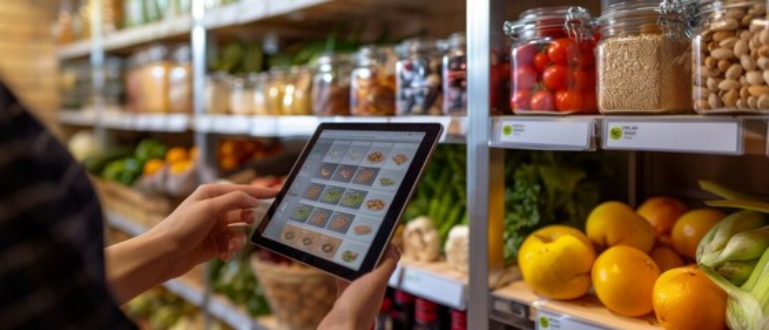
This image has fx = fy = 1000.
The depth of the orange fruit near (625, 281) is 122.3 centimetres.
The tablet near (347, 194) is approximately 14.0 centimetres in width.
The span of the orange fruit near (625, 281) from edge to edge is 8.2 centimetres.
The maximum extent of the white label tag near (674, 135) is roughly 15.7 centimetres.
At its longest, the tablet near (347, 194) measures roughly 23.0 centimetres.
